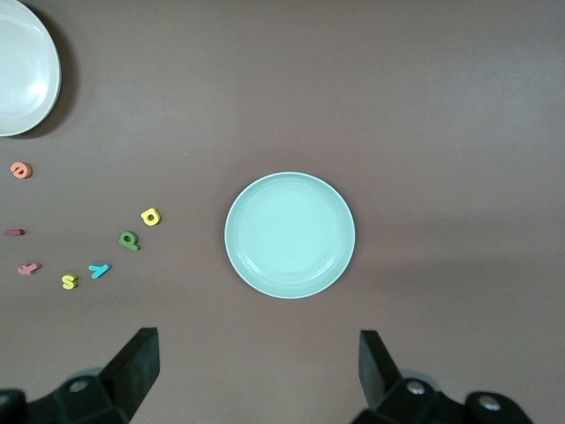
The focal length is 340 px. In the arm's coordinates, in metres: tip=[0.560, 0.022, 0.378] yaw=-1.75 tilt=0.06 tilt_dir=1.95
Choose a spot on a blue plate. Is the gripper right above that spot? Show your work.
Blue plate: at (289, 234)
Where the gripper would land: (286, 216)
Offset right in the image ≈ 0.003 m
Offset up in the image ≈ -0.029 m
Image right, in the arm's axes = (cos(yaw), sin(yaw)) = (cos(-1.75), sin(-1.75)) = (-0.178, -0.984)
Image up, in the arm's axes = (-sin(yaw), cos(yaw)) = (0.984, -0.178)
Move = offset right × image right + offset up × image up = 0.003 × (-0.178, -0.984) + (-0.029) × (0.984, -0.178) = (-0.029, 0.002) m
Target = tip + move = (0.560, 0.022) + (-0.029, 0.002) = (0.531, 0.024) m
Length of the move = √((-0.029)² + 0.002²) = 0.029 m
Lined up (within 0.02 m)? 0.029 ≥ 0.02, so no
